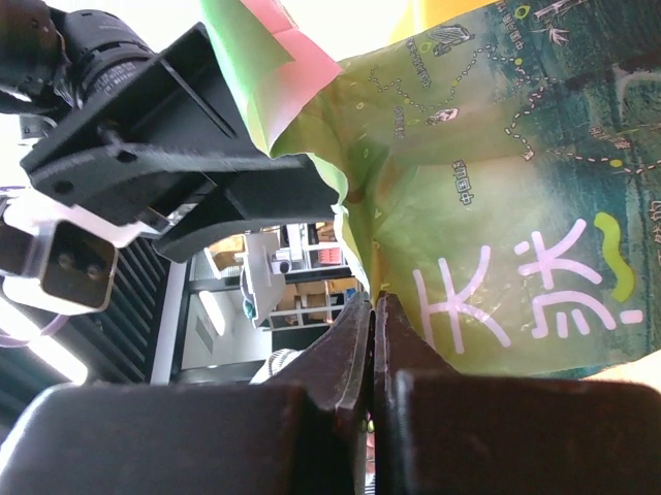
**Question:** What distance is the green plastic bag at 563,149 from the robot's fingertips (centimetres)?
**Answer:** 8.1

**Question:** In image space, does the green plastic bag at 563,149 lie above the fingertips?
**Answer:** yes

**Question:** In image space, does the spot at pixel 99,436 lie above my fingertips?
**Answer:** no

